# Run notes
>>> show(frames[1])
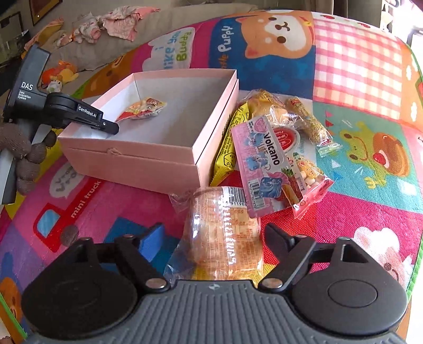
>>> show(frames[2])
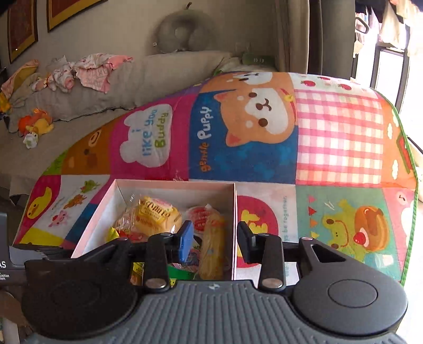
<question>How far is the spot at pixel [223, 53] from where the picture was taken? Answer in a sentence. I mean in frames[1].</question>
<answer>The spot at pixel [223, 53] sits 0.320 m from the camera.</answer>
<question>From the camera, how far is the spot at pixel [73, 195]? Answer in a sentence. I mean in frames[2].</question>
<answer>The distance between the lens and the spot at pixel [73, 195] is 0.394 m.</answer>
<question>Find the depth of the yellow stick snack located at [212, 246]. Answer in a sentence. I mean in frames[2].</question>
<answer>The scene depth at the yellow stick snack located at [212, 246] is 0.215 m.</answer>
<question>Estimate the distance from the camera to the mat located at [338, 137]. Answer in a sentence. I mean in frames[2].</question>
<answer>Measured from the camera, the mat located at [338, 137] is 0.306 m away.</answer>
